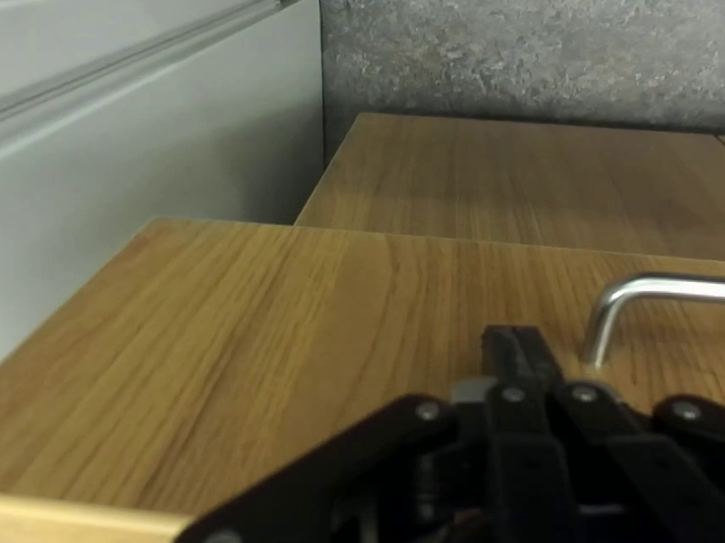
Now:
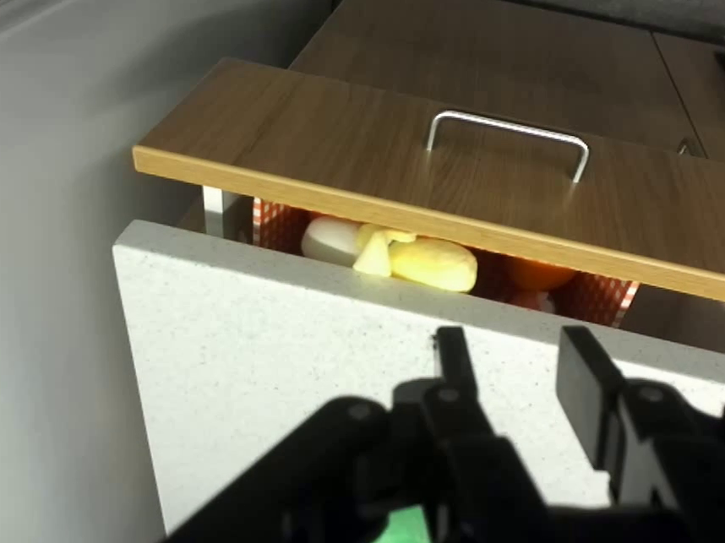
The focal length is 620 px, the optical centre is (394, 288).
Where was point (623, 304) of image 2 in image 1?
out of view
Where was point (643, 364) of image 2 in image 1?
out of view
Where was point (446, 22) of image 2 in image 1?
[472, 157]
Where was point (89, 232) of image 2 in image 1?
out of view
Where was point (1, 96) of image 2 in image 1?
out of view
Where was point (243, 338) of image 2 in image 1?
out of view
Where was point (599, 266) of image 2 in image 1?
out of view
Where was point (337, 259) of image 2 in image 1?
out of view
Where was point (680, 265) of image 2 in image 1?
out of view
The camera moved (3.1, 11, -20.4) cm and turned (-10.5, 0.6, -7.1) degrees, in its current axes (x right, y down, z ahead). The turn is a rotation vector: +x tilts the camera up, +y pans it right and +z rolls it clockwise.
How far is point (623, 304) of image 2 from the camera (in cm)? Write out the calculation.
In image 1: out of view, so can't triangulate
Depth ≈ 41.1 cm
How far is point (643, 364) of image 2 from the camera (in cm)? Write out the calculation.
In image 1: out of view, so can't triangulate
Depth ≈ 36.7 cm
